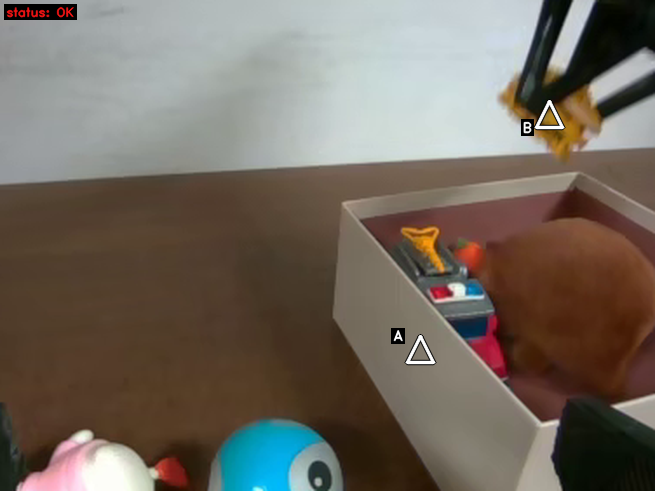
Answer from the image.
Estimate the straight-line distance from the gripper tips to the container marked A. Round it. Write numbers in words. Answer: Twenty centimetres.
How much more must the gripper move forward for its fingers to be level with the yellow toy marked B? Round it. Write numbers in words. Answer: Twenty-two centimetres.
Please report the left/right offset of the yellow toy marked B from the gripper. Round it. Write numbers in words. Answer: Right: fourteen centimetres.
